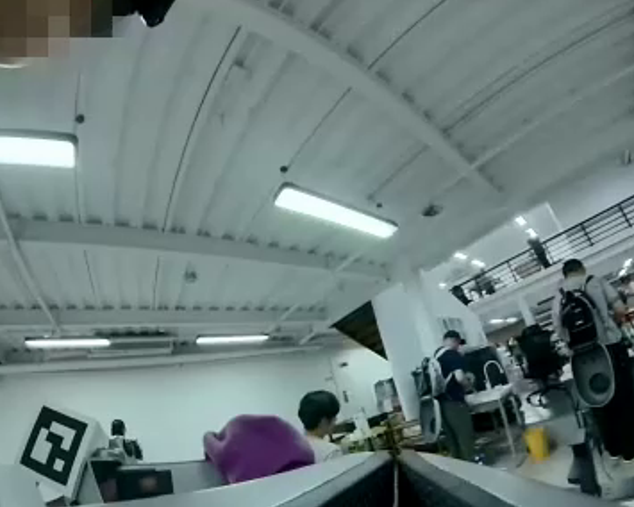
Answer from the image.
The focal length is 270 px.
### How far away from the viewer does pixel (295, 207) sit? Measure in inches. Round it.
approx. 80 inches

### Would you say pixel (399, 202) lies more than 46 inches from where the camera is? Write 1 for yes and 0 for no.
1

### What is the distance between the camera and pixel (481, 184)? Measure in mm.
approx. 2334 millimetres

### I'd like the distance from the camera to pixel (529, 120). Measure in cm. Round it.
approx. 182 centimetres

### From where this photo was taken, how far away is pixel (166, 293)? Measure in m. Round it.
approx. 3.35 metres

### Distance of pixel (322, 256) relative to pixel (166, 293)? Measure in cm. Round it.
approx. 199 centimetres

